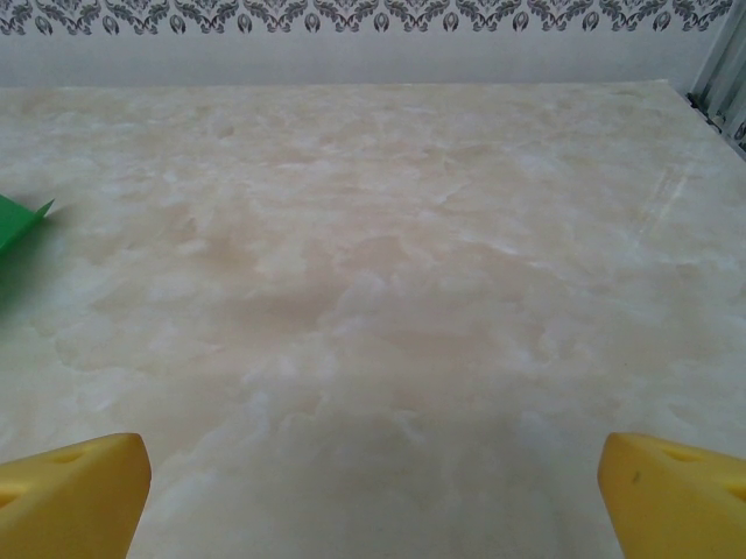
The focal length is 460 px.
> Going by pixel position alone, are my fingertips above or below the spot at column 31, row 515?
above
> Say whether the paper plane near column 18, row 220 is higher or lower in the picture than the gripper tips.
higher
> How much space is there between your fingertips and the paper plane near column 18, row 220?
~27.5 centimetres
